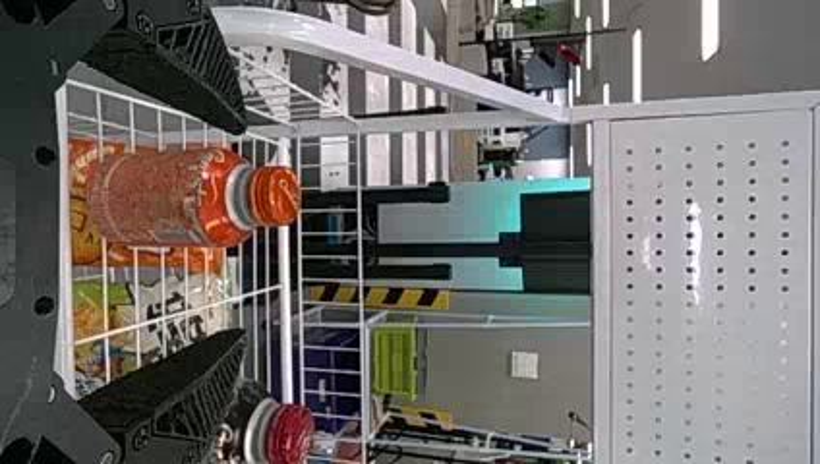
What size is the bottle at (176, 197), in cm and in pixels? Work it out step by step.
Actual span ≈ 13.7 cm
Endpoints: (87, 197), (300, 197)
Apparent span = 300 − 87 = 213 px
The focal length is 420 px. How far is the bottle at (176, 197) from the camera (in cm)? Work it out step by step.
Depth = focal length × actual span / apparent span = 420 × 13.7 / 213 = 27.0 cm
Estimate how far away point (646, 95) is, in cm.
497.3
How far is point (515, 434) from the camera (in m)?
2.030
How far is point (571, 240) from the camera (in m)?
1.272
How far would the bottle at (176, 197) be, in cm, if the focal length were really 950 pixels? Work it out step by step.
Depth = focal length × actual span / apparent span = 950 × 13.7 / 213 = 61.1 cm
